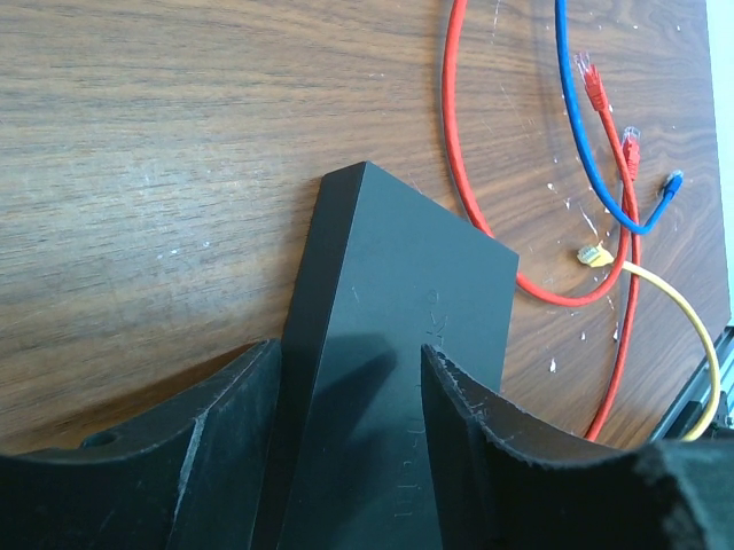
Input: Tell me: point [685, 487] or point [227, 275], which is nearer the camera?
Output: point [685, 487]
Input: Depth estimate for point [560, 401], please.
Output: ~287 mm
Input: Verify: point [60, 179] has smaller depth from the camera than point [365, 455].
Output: yes
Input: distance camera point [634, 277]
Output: ~355 mm
